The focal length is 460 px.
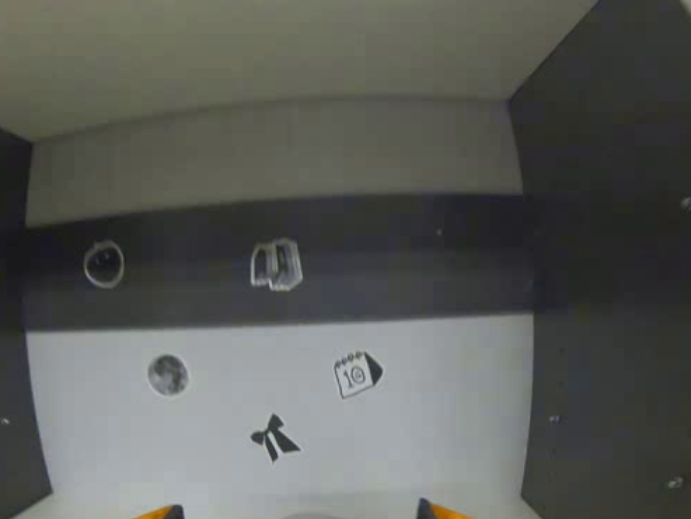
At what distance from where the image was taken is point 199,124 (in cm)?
40.0

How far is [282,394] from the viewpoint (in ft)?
1.245

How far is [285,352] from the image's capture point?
384mm

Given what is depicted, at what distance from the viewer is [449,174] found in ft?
1.332

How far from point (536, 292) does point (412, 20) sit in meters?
0.277

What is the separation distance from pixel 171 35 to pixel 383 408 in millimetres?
385

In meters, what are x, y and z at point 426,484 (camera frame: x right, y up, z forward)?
(0.084, -0.241, 0.376)

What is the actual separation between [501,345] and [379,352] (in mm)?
115

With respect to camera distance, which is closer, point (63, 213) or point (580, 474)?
point (580, 474)

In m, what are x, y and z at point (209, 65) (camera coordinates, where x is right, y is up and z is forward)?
(-0.099, 0.175, 0.308)

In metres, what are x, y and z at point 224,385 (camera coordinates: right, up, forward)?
(-0.108, -0.126, 0.376)

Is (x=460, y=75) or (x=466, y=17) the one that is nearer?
(x=466, y=17)

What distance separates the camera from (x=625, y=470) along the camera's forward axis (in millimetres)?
220

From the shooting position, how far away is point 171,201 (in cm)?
39.1

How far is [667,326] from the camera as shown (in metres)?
0.203

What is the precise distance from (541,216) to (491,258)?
66 mm

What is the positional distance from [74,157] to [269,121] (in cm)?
20.2

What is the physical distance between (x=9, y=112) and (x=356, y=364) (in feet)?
1.359

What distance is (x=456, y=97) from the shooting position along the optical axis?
39.3cm

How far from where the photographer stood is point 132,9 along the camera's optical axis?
21.6 centimetres
